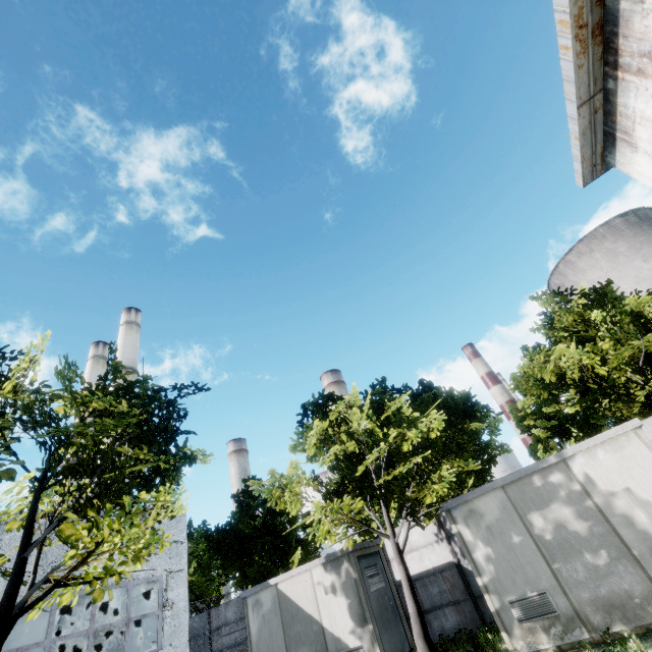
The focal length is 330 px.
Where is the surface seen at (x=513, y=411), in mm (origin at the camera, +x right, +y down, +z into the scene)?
(11621, 5260, 20156)

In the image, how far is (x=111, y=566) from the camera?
25.6ft

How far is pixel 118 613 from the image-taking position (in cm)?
1686

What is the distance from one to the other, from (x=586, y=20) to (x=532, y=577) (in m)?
12.9

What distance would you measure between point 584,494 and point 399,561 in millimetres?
5173

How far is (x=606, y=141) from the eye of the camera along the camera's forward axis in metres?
9.34

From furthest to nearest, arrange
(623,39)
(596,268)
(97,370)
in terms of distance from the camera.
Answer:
1. (596,268)
2. (97,370)
3. (623,39)

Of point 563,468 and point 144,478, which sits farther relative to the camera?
point 144,478

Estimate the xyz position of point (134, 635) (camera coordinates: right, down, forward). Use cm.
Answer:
(-914, 1479, 1559)

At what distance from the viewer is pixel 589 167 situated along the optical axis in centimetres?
1009

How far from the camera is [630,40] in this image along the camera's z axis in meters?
6.86

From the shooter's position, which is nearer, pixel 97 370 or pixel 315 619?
pixel 315 619

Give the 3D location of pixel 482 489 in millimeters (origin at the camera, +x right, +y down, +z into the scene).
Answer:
(4460, 4663, 9297)

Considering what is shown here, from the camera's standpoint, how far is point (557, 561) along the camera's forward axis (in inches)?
311

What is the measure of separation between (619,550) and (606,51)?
449 inches

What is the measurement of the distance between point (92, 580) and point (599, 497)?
12.4 meters

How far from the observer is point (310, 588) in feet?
37.1

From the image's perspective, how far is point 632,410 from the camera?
12.0 meters

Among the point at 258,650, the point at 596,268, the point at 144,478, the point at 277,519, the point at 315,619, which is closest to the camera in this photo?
the point at 144,478

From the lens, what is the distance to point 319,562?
37.3 feet

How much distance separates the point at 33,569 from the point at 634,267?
89618 millimetres

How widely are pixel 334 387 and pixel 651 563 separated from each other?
6843 centimetres

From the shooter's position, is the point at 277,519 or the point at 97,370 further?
the point at 97,370
